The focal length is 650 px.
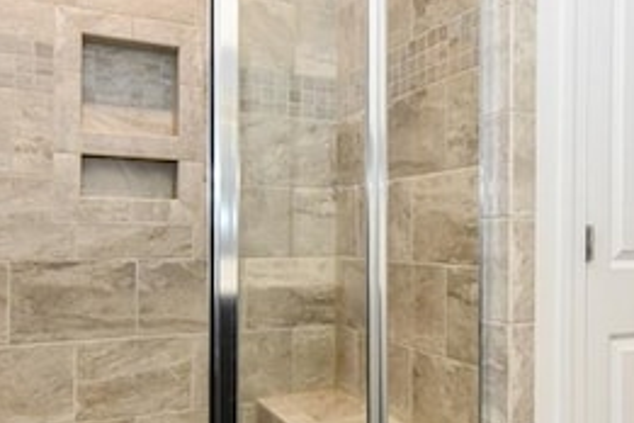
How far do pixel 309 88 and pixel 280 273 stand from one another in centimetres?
47

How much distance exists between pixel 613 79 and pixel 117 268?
1612 millimetres

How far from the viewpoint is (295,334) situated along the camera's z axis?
1635 millimetres

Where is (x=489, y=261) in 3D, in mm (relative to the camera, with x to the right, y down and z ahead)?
(436, 125, 1609)

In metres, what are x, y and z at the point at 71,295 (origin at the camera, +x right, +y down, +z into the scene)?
(-0.77, 0.27, 2.15)

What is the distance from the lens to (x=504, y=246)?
1.57 m

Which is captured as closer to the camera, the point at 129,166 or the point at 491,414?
the point at 491,414

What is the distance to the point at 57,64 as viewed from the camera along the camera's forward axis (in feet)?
7.01

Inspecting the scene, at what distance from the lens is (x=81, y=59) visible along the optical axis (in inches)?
85.8

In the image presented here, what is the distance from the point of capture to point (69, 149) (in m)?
2.14

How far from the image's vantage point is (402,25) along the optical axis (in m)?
1.69

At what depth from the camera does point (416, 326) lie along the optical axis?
1.71 m

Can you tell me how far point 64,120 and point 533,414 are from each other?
5.38ft

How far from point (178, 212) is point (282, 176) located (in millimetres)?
769

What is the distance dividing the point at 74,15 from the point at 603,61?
1611 millimetres

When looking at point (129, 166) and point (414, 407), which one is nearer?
point (414, 407)

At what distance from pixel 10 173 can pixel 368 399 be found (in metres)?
1.29

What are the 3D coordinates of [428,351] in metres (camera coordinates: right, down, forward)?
(0.30, 0.37, 1.71)

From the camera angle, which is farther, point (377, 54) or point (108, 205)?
point (108, 205)

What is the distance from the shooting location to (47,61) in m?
2.13

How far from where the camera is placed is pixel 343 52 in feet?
5.58
